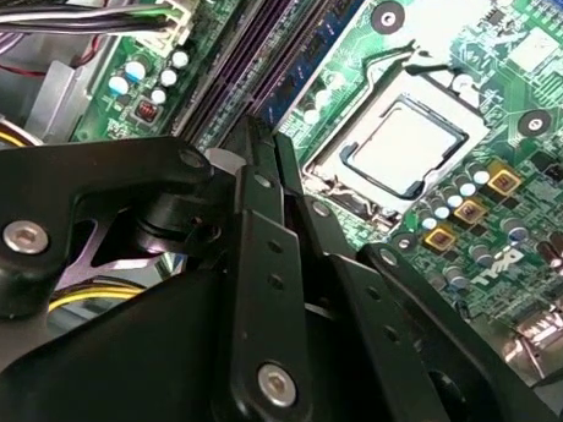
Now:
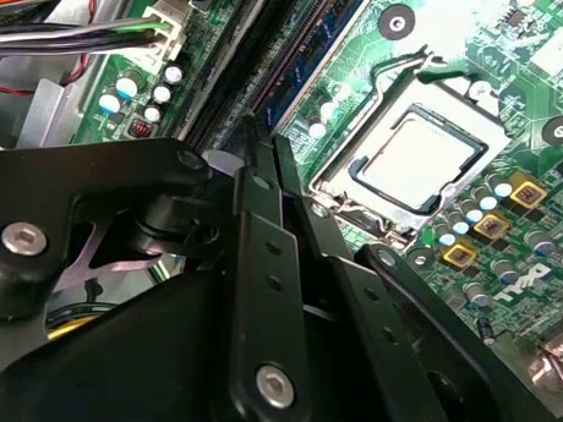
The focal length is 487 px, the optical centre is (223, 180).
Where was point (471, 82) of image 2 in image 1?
[455, 75]
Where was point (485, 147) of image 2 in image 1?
[466, 137]
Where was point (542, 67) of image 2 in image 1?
[519, 64]
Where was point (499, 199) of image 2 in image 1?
[478, 186]
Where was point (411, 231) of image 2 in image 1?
[396, 215]
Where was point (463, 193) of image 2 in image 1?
[444, 180]
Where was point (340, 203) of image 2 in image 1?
[331, 187]
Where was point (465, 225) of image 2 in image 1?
[446, 210]
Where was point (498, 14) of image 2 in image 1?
[480, 13]
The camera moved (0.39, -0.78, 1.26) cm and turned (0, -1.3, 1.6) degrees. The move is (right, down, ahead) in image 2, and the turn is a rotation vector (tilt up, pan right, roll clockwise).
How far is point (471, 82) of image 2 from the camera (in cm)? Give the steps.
Same point in image 1: (455, 75)
Lens distortion: small
With the camera's turn undone = (455, 75) rotated by (0, 1.3, -1.6) degrees = (466, 67)
Parallax in y = 67 - 82 = -15 px
Pixels from centre = 67 - 180 = -113 px
Depth = (focal length · move down - pixels from centre · move ahead) / parallax = (487 · (-0.78) - (-113) · 1.26) / (-15) = (-379.86 - (-142.38)) / (-15) = -237.48 / (-15) = 15.8 cm
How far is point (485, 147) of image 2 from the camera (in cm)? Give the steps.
Same point in image 1: (466, 137)
Lens distortion: small
With the camera's turn undone = (466, 137) rotated by (0, 1.3, -1.6) degrees = (479, 129)
Parallax in y = 129 - 147 = -18 px
Pixels from centre = 129 - 180 = -51 px
Depth = (focal length · move down - pixels from centre · move ahead) / parallax = (487 · (-0.78) - (-51) · 1.26) / (-18) = (-379.86 - (-64.26)) / (-18) = -315.6 / (-18) = 17.5 cm
